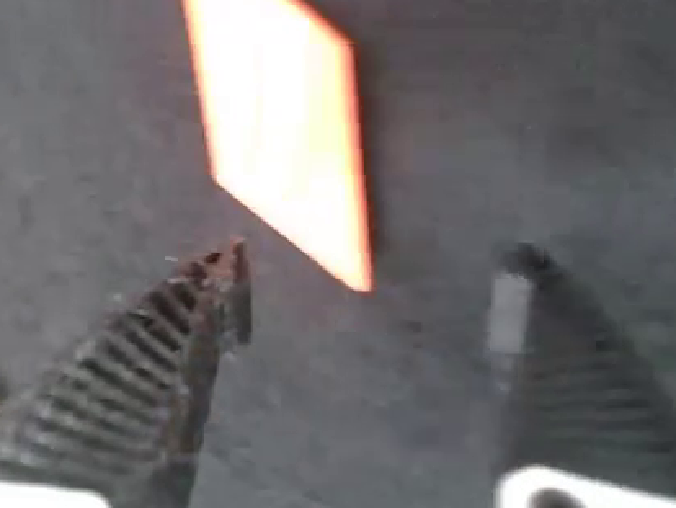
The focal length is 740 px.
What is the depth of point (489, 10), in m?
0.134
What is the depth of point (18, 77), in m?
0.147
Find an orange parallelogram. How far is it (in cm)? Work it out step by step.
Pixel: (273, 64)
Edges: (203, 112), (354, 86)
Apparent span = sqrt((354 - 203)^2 + (112 - 86)^2) = 153 px
Physical span ≈ 3.0 cm
Distance = focal length * physical span / apparent span = 740 * 3.0 / 153 = 14.5 cm
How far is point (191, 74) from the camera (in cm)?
14.3
